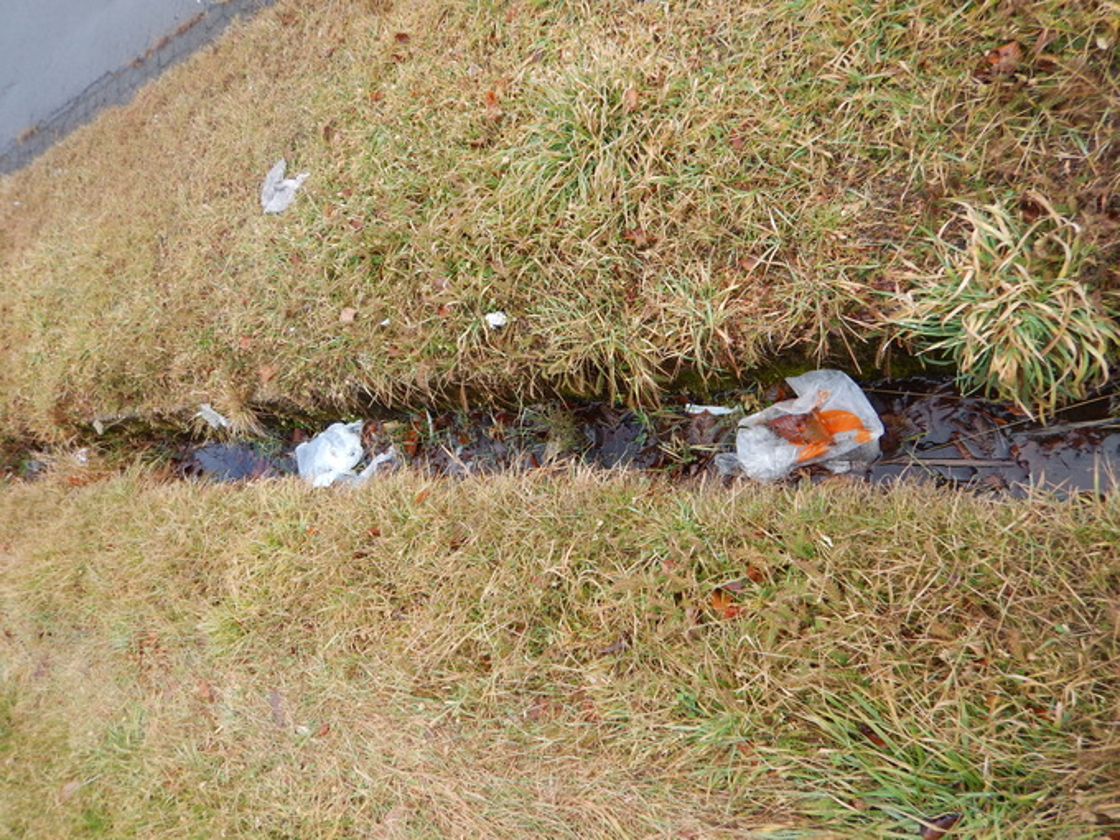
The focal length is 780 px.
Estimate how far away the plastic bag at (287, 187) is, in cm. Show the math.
Endpoints: (287, 164), (261, 207)
Actual size ≈ 16.9 cm
Size in the image = √((287 - 261)² + (207 - 164)²) = 50 px
Distance from the camera = focal length · actual size / size in the image = 780 · 16.9 / 50 = 263.6 cm
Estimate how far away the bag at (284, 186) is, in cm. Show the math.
Endpoints: (287, 164), (261, 207)
Actual size ≈ 16.9 cm
Size in the image = √((287 - 261)² + (207 - 164)²) = 50 px
Distance from the camera = focal length · actual size / size in the image = 780 · 16.9 / 50 = 263.6 cm
